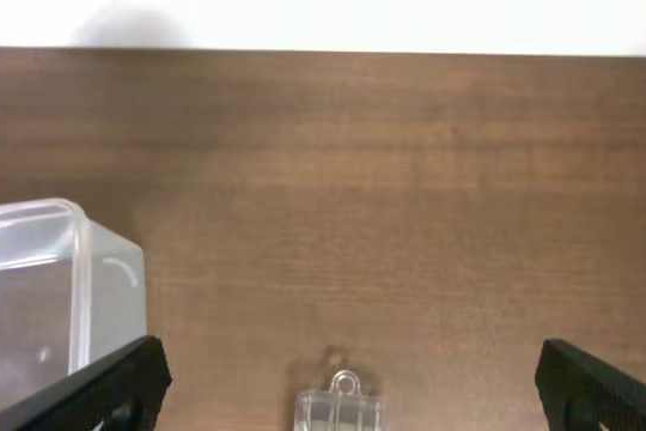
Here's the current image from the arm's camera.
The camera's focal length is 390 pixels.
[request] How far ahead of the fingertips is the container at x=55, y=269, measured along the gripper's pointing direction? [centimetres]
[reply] 21.8 centimetres
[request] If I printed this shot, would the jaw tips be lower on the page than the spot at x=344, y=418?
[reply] no
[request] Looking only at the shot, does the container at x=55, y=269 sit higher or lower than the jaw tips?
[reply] higher
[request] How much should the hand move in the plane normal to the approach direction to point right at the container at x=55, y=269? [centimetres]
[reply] 26.3 centimetres left / 11.7 centimetres down
